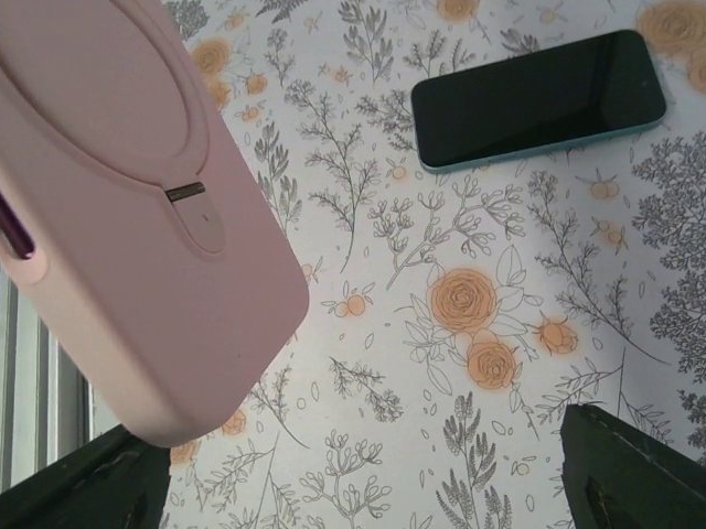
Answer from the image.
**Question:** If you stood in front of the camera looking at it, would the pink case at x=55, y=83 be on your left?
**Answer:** no

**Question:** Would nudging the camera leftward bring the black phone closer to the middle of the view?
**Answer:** no

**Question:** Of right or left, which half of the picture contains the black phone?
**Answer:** right

